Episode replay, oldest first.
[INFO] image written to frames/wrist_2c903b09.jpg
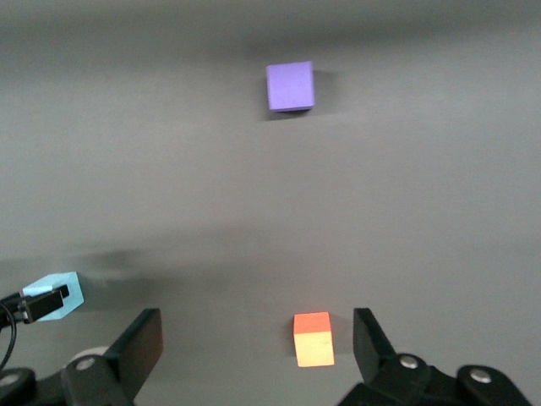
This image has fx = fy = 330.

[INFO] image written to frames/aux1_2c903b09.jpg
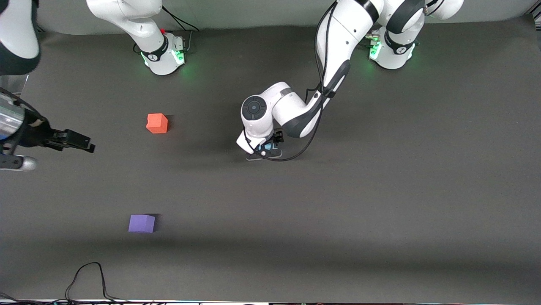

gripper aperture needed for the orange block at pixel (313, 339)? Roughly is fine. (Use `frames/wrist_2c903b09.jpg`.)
0.06 m.

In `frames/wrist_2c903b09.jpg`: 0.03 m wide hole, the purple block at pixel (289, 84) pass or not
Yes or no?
No.

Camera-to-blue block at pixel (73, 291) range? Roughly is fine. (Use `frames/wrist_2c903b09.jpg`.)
0.59 m.

